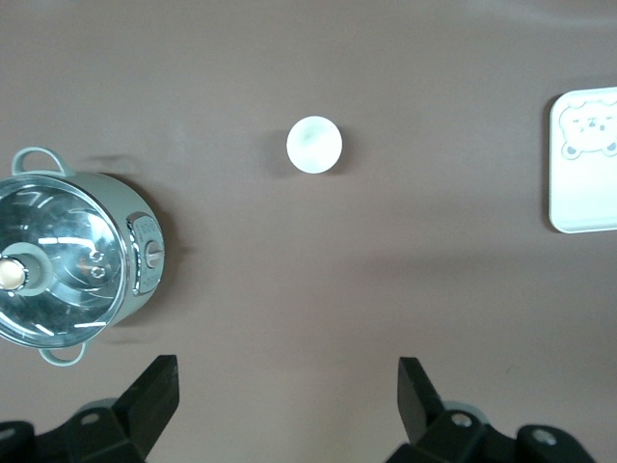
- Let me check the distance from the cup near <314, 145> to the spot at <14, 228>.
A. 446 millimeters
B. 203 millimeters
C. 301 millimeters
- A
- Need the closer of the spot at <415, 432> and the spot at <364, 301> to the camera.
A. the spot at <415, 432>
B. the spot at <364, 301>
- A
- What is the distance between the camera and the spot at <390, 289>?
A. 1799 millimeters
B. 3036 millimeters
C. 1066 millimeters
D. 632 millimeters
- D
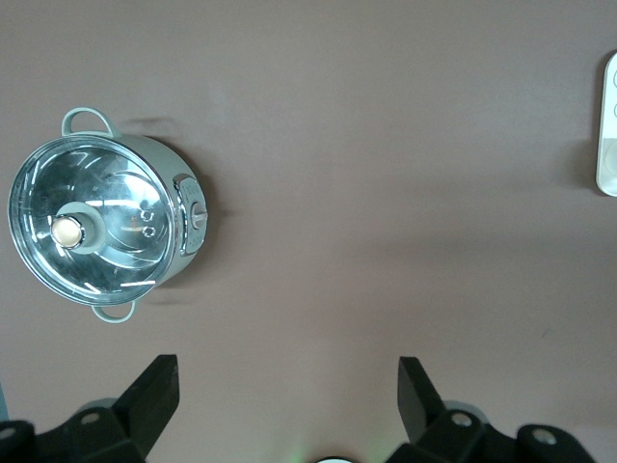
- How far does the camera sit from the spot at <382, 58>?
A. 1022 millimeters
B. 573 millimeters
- B
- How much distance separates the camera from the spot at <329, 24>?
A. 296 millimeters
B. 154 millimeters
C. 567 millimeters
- C
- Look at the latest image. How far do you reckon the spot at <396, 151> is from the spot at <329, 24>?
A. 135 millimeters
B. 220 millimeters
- B
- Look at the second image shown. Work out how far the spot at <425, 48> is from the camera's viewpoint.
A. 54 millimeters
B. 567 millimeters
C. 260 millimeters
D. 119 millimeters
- B
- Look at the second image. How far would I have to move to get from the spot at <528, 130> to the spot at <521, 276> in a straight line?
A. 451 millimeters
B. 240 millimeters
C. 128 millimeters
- B
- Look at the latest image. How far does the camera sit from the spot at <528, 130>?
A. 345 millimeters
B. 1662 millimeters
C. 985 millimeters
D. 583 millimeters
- D
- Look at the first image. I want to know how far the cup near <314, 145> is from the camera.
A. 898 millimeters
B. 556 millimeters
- B
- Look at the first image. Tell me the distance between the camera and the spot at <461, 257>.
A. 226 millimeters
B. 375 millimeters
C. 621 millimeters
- C
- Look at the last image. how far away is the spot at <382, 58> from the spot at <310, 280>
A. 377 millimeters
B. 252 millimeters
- A
